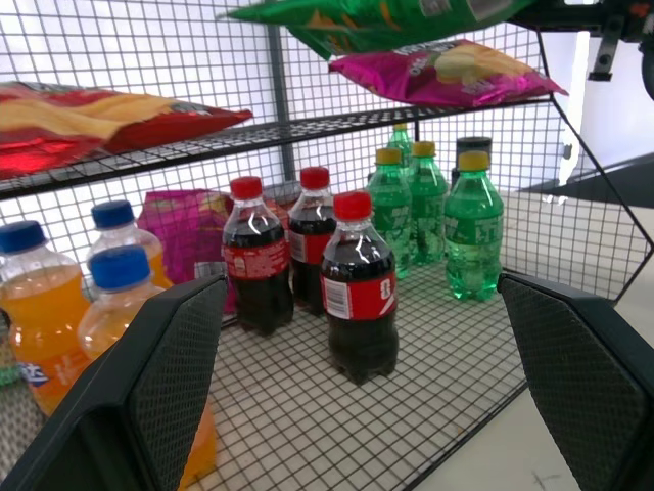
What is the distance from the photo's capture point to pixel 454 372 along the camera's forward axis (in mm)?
331

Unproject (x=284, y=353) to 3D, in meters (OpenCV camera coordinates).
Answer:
(-0.039, 0.098, 0.373)

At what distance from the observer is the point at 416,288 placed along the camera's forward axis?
0.468 m

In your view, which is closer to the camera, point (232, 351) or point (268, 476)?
point (268, 476)

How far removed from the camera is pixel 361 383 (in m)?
0.329

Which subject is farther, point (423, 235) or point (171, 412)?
point (423, 235)

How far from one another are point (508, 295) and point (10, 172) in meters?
0.167

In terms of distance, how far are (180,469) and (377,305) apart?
23.8 cm

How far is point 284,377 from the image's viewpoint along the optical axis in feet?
1.123

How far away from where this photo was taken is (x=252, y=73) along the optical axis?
0.927 metres

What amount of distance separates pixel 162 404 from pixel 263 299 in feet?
1.033

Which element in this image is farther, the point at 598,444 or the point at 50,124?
the point at 50,124

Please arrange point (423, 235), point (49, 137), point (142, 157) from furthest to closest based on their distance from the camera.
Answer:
point (423, 235) → point (142, 157) → point (49, 137)

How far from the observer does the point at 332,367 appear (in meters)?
0.349

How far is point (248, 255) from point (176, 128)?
0.200 meters

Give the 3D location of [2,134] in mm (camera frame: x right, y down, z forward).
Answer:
(-117, -41, 142)

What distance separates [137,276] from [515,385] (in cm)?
28.3

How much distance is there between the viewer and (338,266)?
300mm

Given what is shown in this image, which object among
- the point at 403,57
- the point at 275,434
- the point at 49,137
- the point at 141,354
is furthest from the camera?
the point at 403,57

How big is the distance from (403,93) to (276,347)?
0.265m

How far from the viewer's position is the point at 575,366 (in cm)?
7.2

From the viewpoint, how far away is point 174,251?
454mm

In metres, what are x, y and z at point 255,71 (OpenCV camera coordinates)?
(-0.165, -0.414, 0.929)
